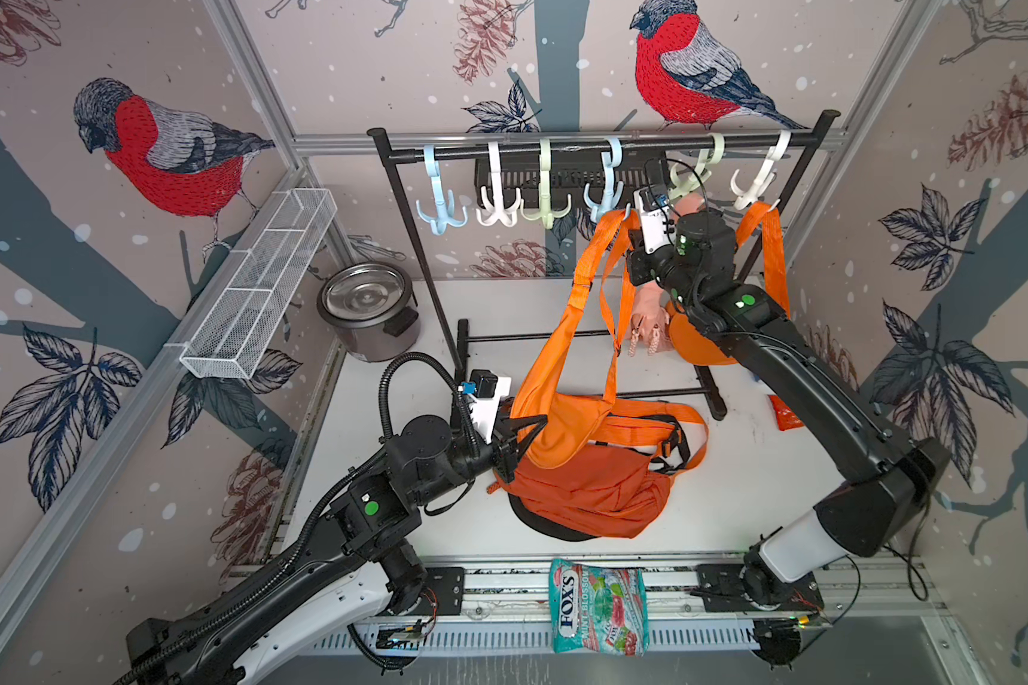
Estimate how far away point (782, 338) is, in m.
0.496
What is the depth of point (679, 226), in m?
0.534
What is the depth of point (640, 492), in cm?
81.8
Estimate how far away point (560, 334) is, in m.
0.635
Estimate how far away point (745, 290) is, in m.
0.554
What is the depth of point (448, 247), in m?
1.195
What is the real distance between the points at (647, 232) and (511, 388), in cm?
29.5
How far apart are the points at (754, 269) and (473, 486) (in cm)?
62.8
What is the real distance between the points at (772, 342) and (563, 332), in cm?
27.2
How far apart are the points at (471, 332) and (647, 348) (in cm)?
46.6
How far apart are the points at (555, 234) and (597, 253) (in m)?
0.553
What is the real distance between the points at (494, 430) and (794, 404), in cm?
35.9
